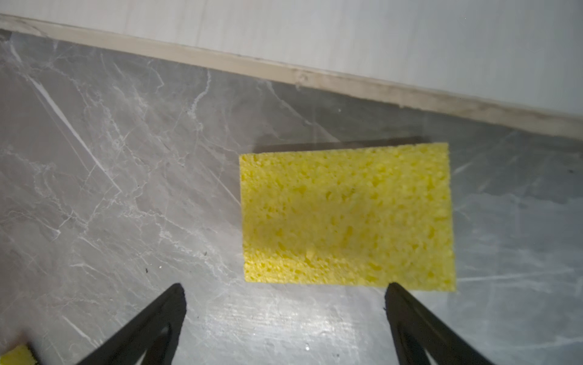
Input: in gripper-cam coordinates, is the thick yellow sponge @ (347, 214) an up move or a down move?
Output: up
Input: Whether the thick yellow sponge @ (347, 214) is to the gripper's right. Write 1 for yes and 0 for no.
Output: 1
